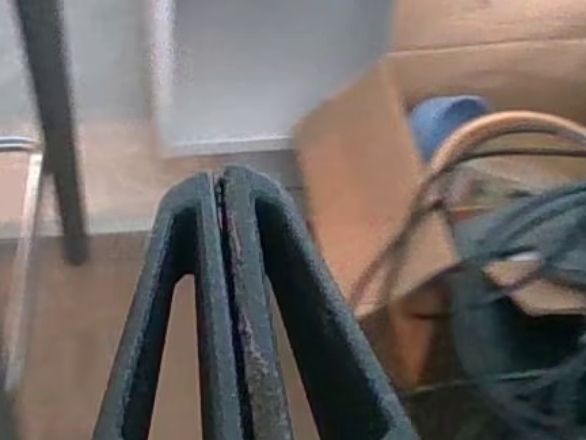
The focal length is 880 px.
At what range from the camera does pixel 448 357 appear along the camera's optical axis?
733 millimetres

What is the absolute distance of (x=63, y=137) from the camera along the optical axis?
2.913 ft

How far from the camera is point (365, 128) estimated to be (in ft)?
2.947

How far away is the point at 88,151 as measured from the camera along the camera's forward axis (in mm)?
1168

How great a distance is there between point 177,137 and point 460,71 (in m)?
0.318

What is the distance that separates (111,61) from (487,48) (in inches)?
23.78

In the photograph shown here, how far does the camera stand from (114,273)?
3.302 ft

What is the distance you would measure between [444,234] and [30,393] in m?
0.447

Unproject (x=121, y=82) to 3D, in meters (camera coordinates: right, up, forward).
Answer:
(-0.257, 0.205, 1.289)

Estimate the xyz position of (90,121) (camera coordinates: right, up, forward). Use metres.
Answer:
(-0.288, 0.139, 1.219)

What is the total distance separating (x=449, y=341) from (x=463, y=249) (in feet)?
0.284

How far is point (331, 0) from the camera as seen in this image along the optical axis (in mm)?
1223

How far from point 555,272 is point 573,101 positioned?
1.488 ft

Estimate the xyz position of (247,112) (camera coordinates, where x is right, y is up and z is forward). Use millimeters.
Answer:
(-55, 126, 1033)

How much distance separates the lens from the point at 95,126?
47.59 inches

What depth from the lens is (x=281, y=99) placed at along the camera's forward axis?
1049 mm

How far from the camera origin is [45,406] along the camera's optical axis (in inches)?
34.08
